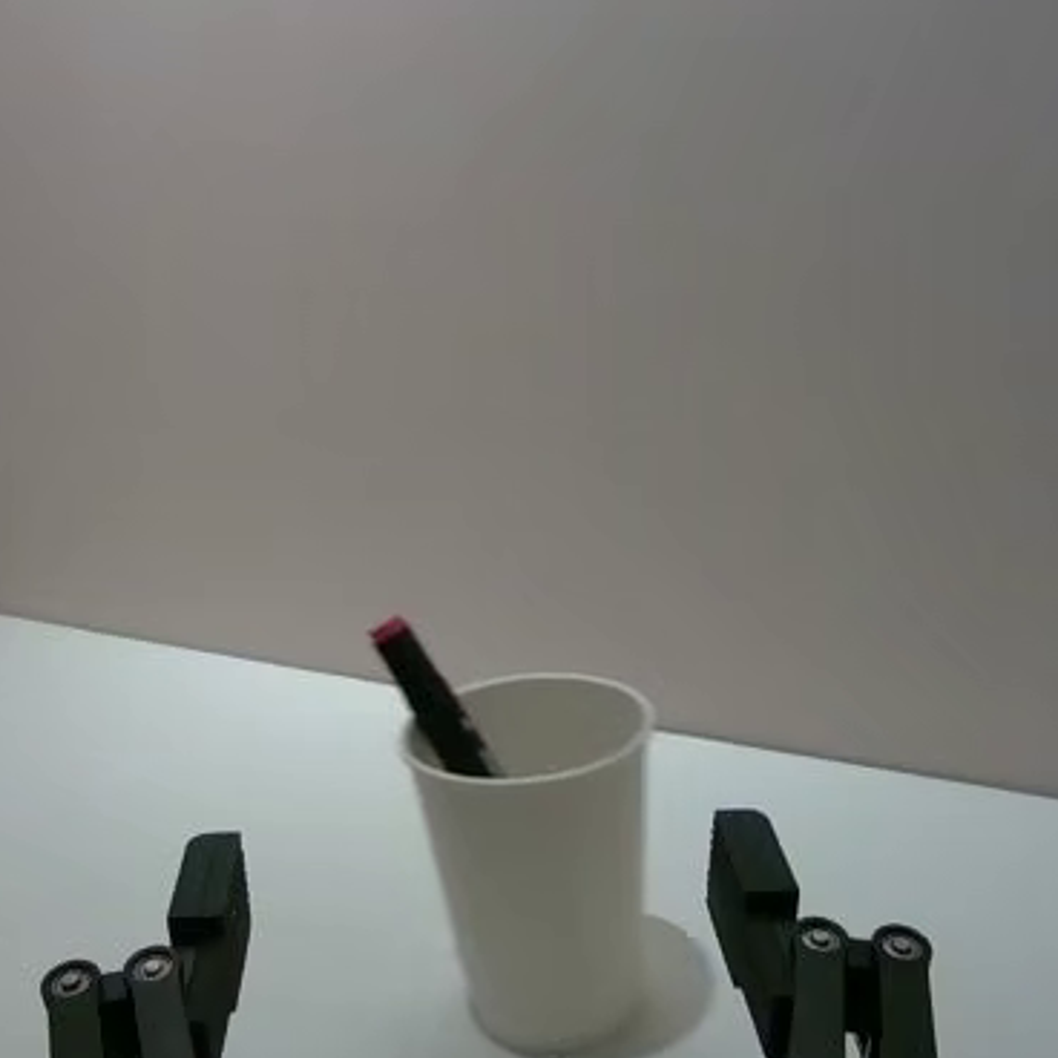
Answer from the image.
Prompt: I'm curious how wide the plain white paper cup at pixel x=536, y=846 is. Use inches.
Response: 2.7 inches.

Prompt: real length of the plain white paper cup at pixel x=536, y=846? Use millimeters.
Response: 131 millimeters.

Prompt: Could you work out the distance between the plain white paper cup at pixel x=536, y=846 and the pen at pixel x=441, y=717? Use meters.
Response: 0.057 meters.

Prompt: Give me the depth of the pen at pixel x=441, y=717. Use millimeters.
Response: 393 millimeters.

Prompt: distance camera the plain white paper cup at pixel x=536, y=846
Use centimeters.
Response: 36.0 centimeters.

